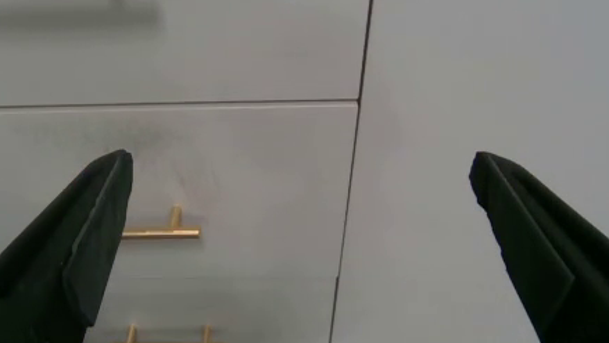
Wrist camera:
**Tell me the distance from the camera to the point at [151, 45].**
30.4 cm

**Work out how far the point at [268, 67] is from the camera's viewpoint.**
32.5 cm

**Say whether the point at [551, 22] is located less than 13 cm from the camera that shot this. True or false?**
false

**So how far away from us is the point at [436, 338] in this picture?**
65.9 cm

